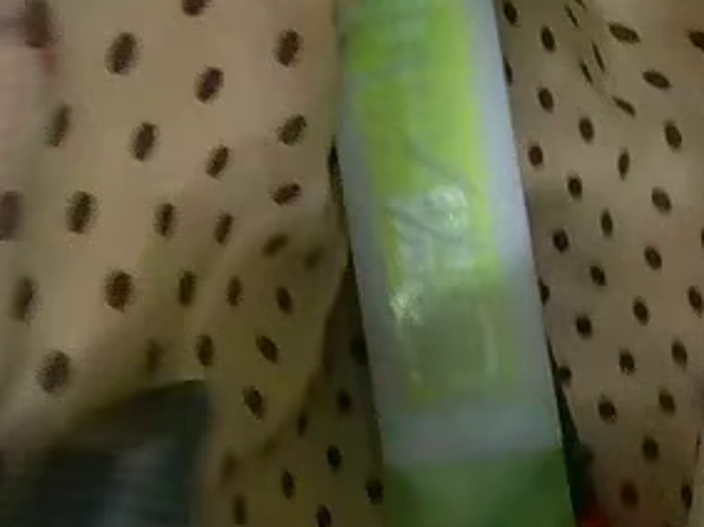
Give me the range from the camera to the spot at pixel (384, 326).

12.7 centimeters.

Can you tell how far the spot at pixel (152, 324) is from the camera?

9.5 centimeters.

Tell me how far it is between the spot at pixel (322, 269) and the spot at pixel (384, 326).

1.3 centimeters.

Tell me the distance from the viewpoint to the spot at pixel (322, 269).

13.4 centimeters.

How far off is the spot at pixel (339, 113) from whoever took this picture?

12.6 centimeters.

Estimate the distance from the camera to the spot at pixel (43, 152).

7.1 centimeters.

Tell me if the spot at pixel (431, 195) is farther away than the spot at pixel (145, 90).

Yep.

